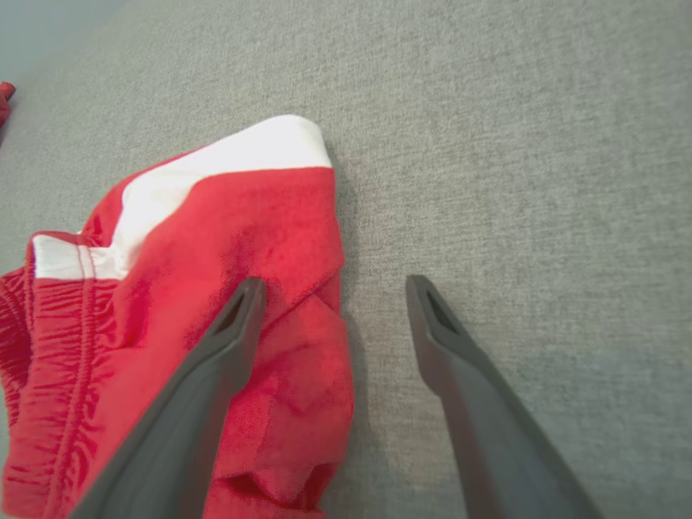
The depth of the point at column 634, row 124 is 0.10 m.
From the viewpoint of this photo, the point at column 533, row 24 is 0.12 m away.
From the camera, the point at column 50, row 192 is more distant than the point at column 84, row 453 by 0.12 m.
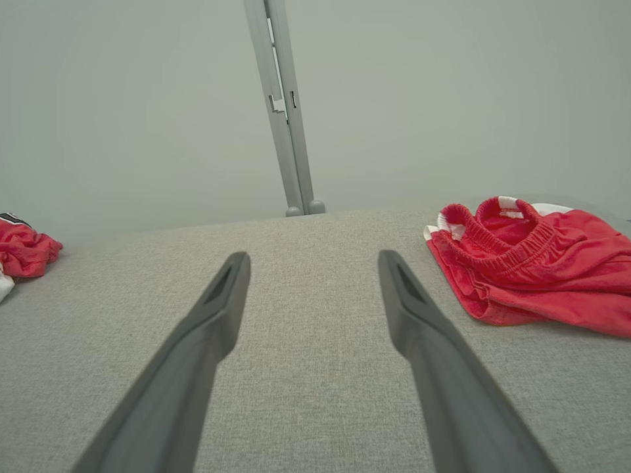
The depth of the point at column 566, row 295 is 0.25 m.
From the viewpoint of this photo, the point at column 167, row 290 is 0.34 m away.
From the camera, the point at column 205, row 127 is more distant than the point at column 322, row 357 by 0.45 m.
